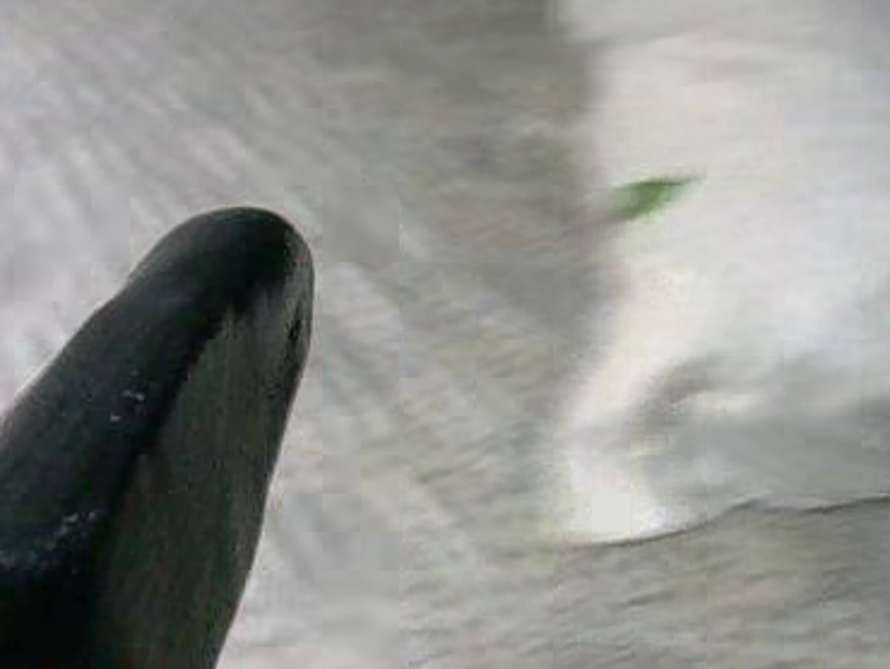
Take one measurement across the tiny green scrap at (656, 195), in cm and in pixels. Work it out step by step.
Real size ≈ 4.4 cm
Endpoints: (613, 206), (683, 189)
Size in the image = √((683 - 613)² + (206 - 189)²) = 72 px
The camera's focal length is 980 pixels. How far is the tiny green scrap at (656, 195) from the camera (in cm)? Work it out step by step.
Depth = focal length · real size / size in the image = 980 · 4.4 / 72 = 59.9 cm
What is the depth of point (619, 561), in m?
0.509
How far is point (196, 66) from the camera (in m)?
0.984
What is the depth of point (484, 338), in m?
0.652
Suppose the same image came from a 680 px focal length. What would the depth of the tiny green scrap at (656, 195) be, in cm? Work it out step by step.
Depth = focal length · real size / size in the image = 680 · 4.4 / 72 = 41.6 cm
